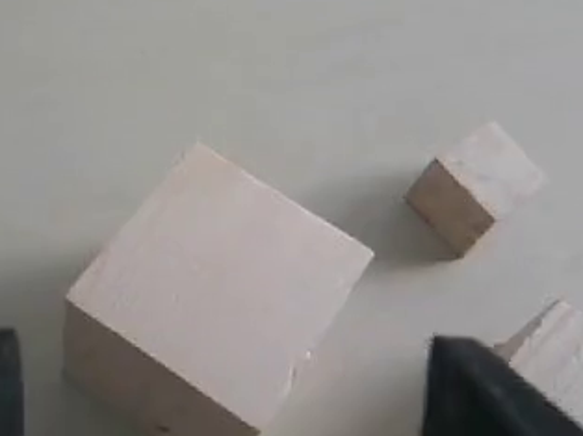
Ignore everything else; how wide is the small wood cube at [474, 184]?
A gripper closing on the small wood cube at [474, 184] needs an opening of about 5.3 cm.

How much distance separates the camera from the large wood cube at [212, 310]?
In this image, the depth of the large wood cube at [212, 310] is roughly 30.6 cm.

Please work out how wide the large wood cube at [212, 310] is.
A gripper closing on the large wood cube at [212, 310] needs an opening of about 7.7 cm.

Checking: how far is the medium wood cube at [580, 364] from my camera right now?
The camera sees the medium wood cube at [580, 364] at a depth of 34.3 cm.

